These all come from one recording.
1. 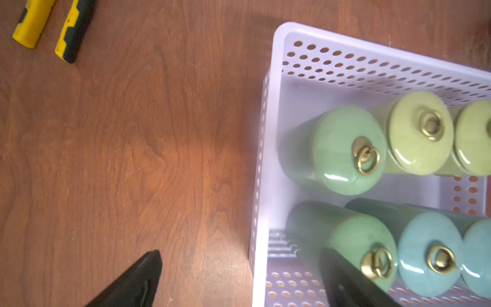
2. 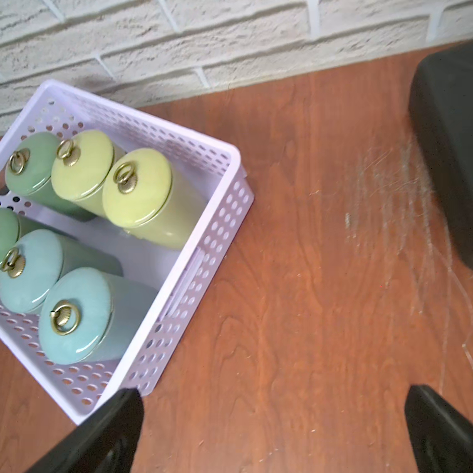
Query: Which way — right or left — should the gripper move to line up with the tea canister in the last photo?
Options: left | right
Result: left
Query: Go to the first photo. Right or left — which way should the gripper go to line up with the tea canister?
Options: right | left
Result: right
